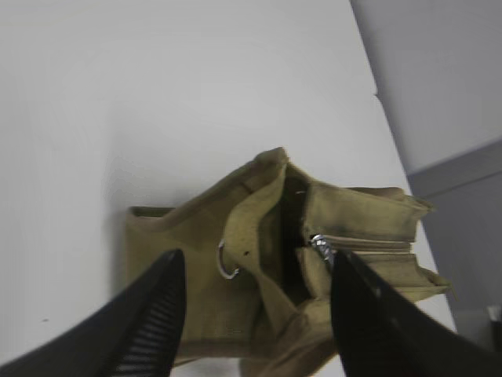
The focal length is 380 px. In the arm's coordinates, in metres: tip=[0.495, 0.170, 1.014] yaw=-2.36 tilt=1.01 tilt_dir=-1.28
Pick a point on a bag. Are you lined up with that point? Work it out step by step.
Bag: at (375, 220)
Where the gripper would land if lowered straight down: (57, 334)
Offset right in the image: about 0.196 m
Offset up in the image: about 0.091 m
Image right, in the arm's axes = (cos(yaw), sin(yaw)) = (cos(-2.36), sin(-2.36)) = (-0.710, -0.704)
Image up, in the arm's axes = (-sin(yaw), cos(yaw)) = (0.704, -0.710)
Move = offset right * image right + offset up * image up = 0.196 * (-0.710, -0.704) + 0.091 * (0.704, -0.710) = (-0.075, -0.203) m
Target = tip + move = (0.495, 0.170) + (-0.075, -0.203) = (0.420, -0.033) m
Distance to move = sqrt((-0.075)^2 + (-0.203)^2) = 0.216 m
Lined up (within 0.02 m)? 0.216 >= 0.02, so no
